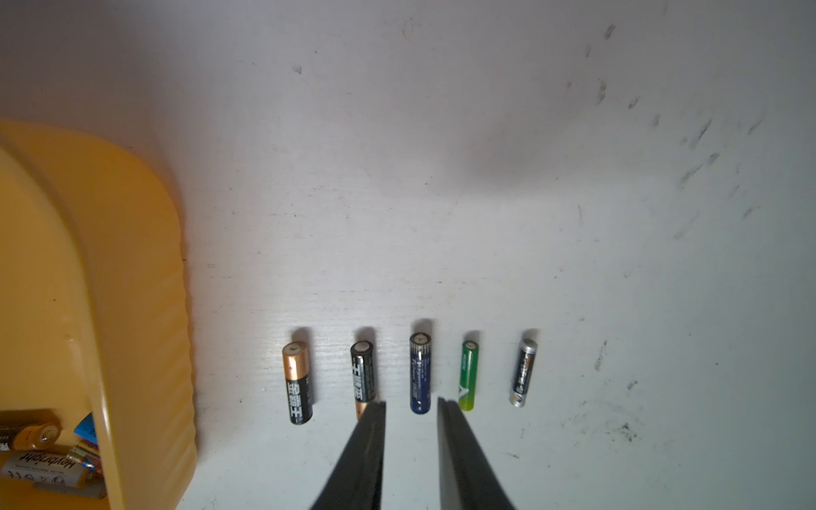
The straight-line distance between the gripper tips and the green battery at pixel column 468, row 346 is 3.5 inches.
Looking through the camera, the black-and-copper battery at pixel column 296, row 351 is about 6.6 inches away.
For alignment with the black-and-copper battery at pixel column 296, row 351, the direction of travel is left.
